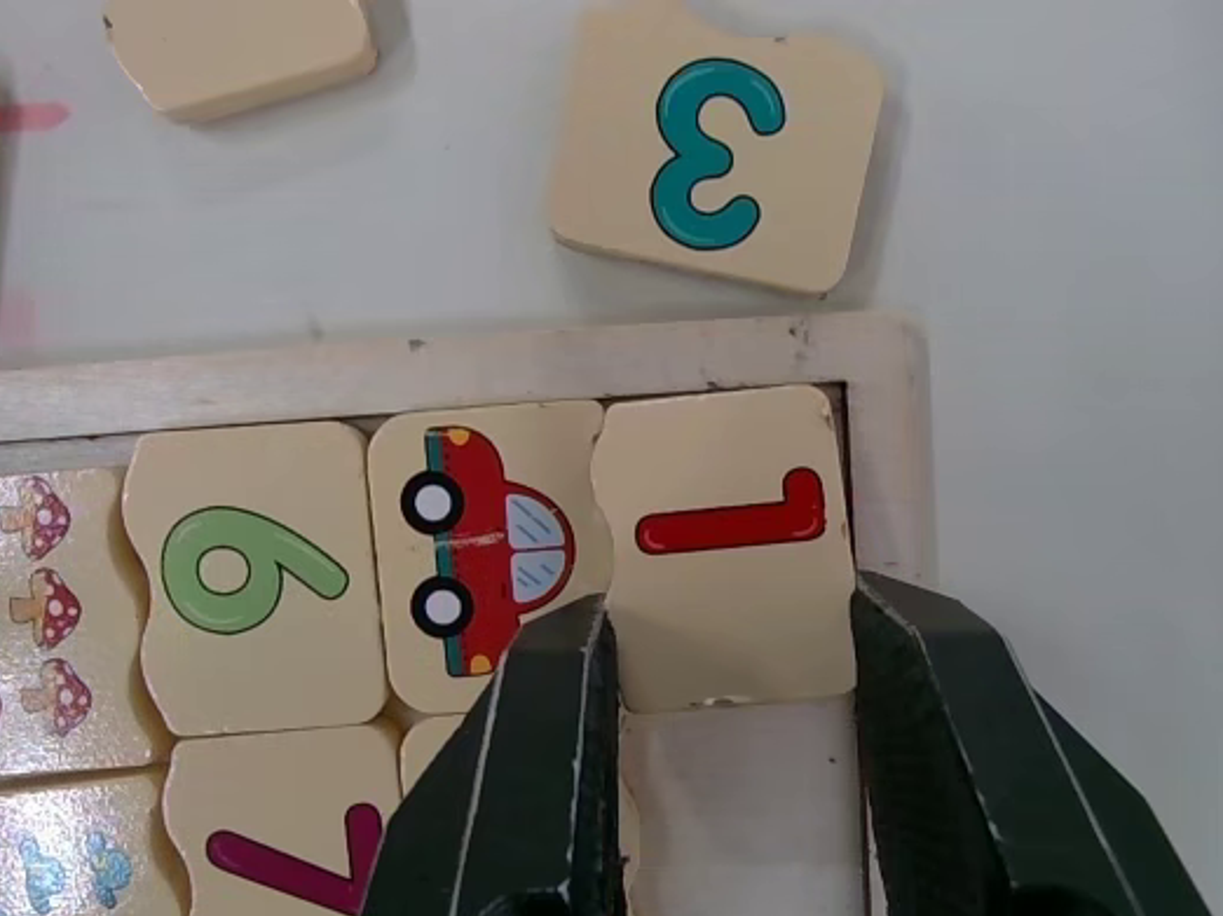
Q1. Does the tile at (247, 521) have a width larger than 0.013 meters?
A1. yes

